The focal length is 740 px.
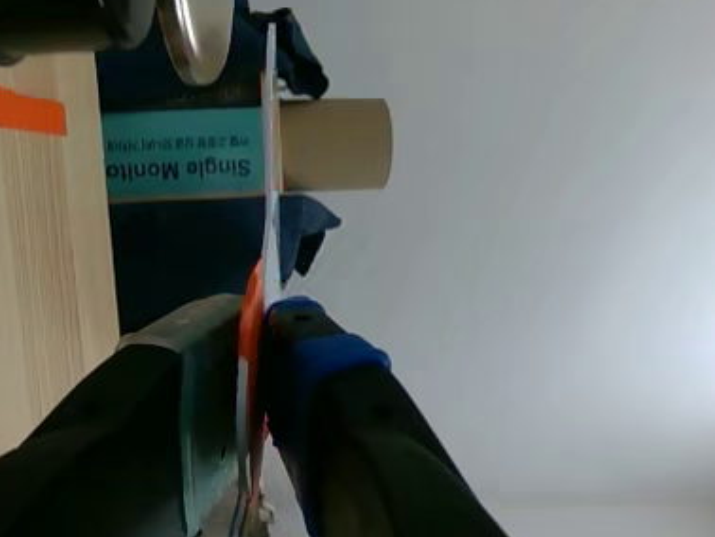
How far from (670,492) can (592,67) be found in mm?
1851

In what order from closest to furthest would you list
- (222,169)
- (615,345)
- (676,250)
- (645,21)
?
(222,169)
(645,21)
(676,250)
(615,345)

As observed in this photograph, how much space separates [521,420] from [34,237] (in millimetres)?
1887

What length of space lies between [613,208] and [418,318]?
1.656 feet

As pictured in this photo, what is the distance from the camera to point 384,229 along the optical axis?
1.471 meters

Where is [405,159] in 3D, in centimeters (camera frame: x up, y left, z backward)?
(19.0, -8.4, -131.9)

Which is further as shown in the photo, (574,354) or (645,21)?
(574,354)

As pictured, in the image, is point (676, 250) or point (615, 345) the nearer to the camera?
point (676, 250)

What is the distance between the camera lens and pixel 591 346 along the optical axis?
1.797 m

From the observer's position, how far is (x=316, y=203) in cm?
66.5

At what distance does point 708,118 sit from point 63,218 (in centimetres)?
113.1

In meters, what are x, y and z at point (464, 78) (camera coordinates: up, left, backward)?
(0.297, -0.166, -1.182)

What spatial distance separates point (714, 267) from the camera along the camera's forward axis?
1.549 metres

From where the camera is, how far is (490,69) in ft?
3.840

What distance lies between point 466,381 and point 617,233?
2.073ft

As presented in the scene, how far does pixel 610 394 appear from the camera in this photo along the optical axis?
6.484 feet

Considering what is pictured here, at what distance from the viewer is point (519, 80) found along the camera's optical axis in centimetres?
118.7

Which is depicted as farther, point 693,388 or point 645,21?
point 693,388

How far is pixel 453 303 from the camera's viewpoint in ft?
5.445

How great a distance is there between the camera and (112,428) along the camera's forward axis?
0.082 m

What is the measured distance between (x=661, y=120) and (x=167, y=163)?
0.953m

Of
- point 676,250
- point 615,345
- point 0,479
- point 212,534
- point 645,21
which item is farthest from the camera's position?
point 212,534

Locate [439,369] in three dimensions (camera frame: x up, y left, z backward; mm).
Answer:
(-260, -209, -1893)
